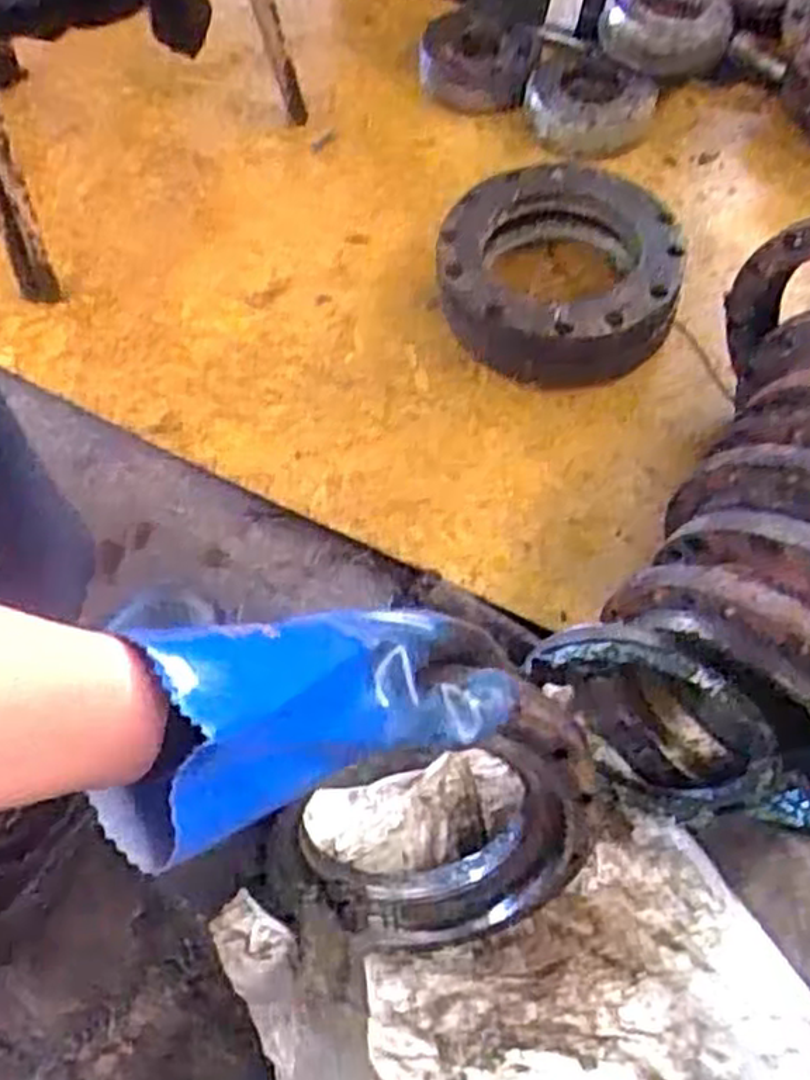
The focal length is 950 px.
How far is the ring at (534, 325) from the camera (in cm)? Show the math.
Opposite edges: (435, 272), (684, 272)
Physical span ≈ 21.1 cm
Span in the image = 684 - 435 = 249 px
Depth = focal length * physical span / span in the image = 950 * 21.1 / 249 = 80.5 cm
